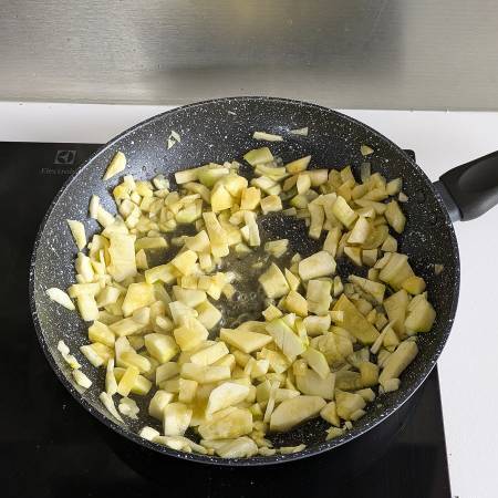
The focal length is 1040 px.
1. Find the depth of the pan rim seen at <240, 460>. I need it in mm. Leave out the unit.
670
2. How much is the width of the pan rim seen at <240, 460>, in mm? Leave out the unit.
275
